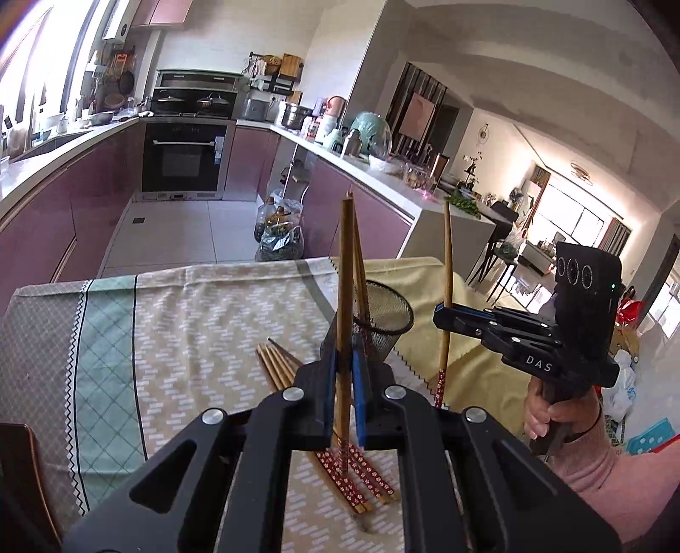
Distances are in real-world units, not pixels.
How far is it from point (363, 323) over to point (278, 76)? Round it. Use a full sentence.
The Euclidean distance from point (363, 323) to point (278, 76) measures 296 cm.
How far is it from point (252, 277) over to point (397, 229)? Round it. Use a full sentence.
The Euclidean distance from point (252, 277) to point (397, 229) measures 63 cm.
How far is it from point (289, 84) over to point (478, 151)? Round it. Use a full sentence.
The Euclidean distance from point (289, 84) to point (478, 151) measures 374 cm.
